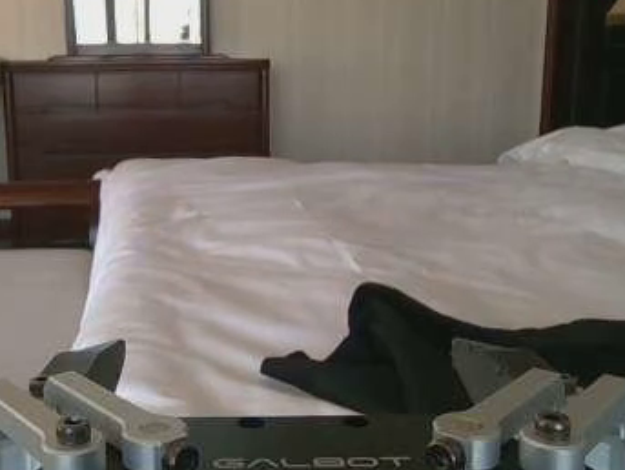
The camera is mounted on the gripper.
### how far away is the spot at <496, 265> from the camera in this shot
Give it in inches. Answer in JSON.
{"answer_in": 35.4}

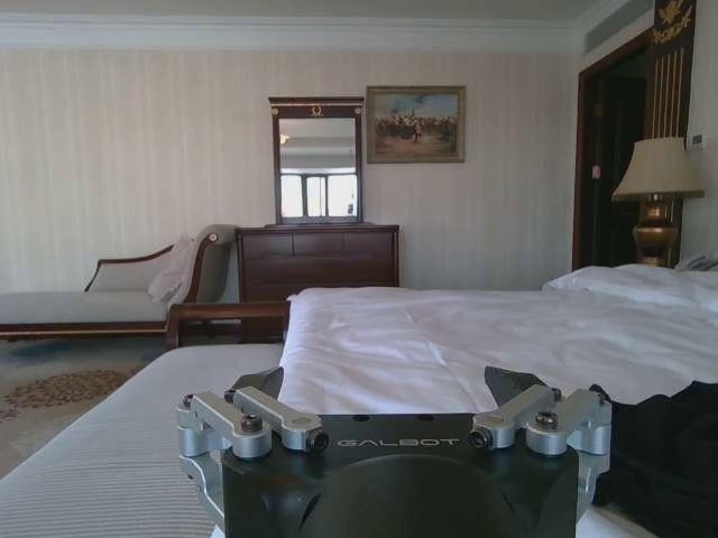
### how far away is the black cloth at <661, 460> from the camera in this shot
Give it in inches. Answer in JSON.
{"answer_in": 15.0}

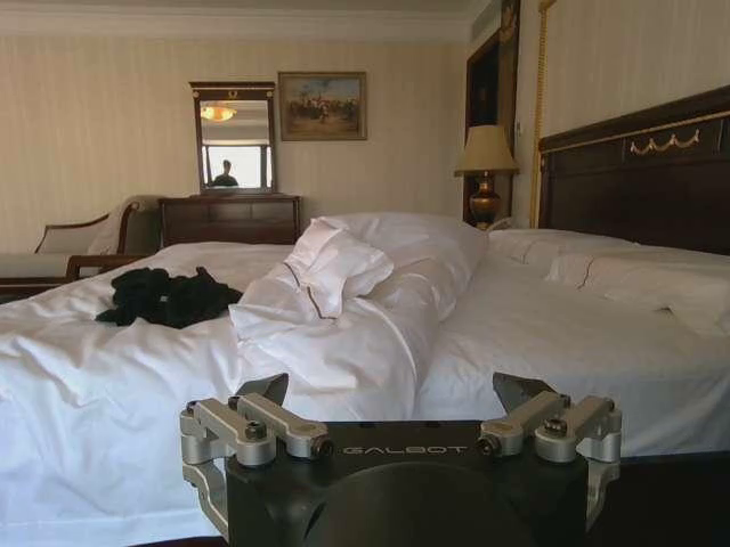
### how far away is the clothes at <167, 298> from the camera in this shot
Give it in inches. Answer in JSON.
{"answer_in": 38.2}

